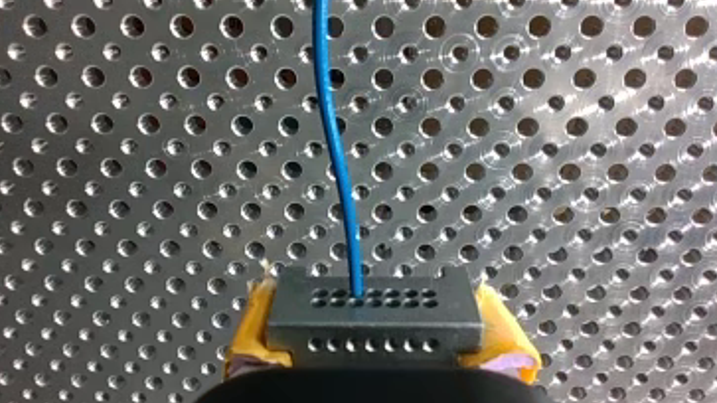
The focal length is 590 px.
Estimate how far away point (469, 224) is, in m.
0.269
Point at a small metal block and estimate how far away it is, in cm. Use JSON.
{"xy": [411, 324], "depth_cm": 11.0}
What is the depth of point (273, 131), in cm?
25.4
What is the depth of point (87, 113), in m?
0.254
